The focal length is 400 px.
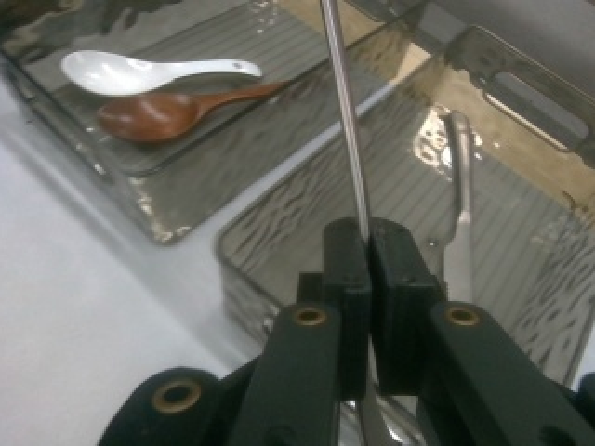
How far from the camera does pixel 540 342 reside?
209 mm

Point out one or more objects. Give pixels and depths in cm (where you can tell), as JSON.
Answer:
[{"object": "thin metal utensil", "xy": [346, 112]}, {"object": "white spoon", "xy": [145, 71], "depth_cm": 29.5}, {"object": "brown wooden spoon", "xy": [170, 110], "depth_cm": 27.2}]

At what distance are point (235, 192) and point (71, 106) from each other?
131 millimetres

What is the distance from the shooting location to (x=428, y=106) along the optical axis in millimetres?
341

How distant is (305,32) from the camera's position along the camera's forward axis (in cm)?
36.6

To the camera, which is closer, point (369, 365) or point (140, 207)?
point (369, 365)

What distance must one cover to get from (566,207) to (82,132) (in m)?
0.340

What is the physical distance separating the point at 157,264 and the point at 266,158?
0.094 m

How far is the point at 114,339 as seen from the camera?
0.724ft

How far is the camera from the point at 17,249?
0.238 m

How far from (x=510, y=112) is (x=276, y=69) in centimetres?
19.3

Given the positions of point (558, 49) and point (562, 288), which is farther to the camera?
point (558, 49)

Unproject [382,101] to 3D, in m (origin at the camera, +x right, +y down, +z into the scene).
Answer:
(0.049, -0.071, 0.232)

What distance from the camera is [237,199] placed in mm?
271

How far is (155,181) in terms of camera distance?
0.629 ft

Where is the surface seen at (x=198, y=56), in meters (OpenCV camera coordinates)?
(-0.079, -0.134, 0.330)

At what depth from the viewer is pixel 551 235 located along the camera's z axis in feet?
0.968

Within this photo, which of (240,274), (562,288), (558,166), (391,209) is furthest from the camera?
(558,166)
